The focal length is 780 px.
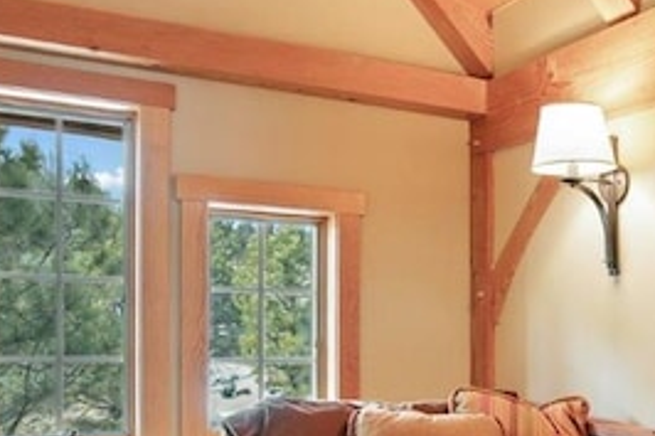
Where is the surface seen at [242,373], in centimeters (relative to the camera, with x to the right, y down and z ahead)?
(-31, 60, 305)

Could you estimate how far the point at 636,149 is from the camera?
8.12ft

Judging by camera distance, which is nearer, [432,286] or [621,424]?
[621,424]

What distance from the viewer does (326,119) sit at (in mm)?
3214

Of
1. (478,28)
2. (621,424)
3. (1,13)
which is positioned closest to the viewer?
(621,424)

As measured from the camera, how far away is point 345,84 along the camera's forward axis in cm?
316

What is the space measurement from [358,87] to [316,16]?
313 mm

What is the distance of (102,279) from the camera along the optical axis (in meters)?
2.92

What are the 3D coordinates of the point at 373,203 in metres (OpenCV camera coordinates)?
(0.20, -0.05, 3.25)

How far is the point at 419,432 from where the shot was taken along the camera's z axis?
2.29 m

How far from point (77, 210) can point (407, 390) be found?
4.60ft

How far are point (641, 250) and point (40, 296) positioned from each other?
6.65 feet

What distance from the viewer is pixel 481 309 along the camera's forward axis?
10.7ft

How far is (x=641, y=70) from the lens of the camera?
8.09 ft

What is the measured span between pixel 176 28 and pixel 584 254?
1.64 metres

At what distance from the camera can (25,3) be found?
9.36 ft

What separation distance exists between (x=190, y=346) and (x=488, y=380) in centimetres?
121

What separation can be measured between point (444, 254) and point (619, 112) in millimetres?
1043

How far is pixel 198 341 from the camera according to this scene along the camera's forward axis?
291 cm

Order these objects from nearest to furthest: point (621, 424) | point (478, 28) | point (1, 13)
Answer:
point (621, 424), point (1, 13), point (478, 28)

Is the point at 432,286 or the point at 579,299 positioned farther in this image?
the point at 432,286

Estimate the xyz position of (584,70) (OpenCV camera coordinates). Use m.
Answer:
(0.92, -0.52, 2.75)

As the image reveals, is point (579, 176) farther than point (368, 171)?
No
